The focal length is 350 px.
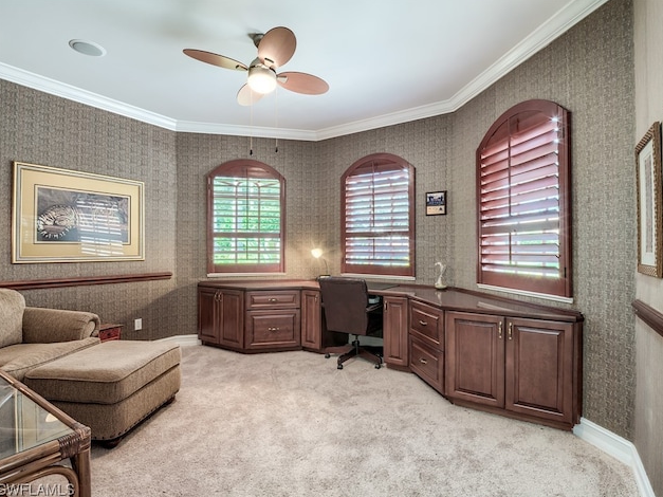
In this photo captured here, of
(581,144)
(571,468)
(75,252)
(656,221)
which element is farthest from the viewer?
(75,252)

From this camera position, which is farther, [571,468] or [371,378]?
[371,378]

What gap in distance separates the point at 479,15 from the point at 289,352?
363cm

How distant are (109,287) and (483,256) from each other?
390 centimetres

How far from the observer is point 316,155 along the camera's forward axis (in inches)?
190

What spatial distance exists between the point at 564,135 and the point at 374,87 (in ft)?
5.81

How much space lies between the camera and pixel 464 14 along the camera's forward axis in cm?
237

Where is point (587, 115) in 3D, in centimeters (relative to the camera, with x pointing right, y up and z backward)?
(166, 86, -228)

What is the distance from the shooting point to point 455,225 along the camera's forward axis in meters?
3.74

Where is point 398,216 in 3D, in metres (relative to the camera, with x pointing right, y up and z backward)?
(0.79, 0.38, -4.15)

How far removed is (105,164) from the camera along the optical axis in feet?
12.6

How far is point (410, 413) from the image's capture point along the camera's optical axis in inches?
102

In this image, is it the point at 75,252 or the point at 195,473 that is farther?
the point at 75,252

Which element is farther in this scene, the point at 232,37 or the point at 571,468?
the point at 232,37

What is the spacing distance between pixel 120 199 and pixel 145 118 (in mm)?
1013

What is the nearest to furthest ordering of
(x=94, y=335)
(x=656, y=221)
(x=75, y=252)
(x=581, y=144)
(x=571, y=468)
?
(x=656, y=221), (x=571, y=468), (x=581, y=144), (x=94, y=335), (x=75, y=252)

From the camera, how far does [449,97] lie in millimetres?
3678

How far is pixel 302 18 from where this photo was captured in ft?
7.93

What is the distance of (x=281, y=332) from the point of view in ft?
13.5

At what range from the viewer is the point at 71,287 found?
354cm

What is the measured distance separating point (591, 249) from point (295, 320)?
9.68 feet

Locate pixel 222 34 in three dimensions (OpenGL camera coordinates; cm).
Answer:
(-80, 158, -260)

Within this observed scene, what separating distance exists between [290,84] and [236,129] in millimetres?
2154
